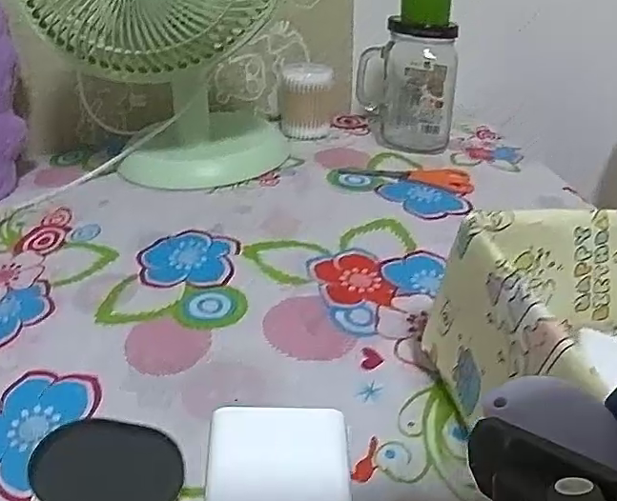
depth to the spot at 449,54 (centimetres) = 56.8
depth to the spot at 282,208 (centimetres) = 49.1
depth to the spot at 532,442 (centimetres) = 10.9
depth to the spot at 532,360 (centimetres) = 21.4
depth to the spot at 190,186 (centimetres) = 52.6
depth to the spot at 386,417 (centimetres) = 29.3
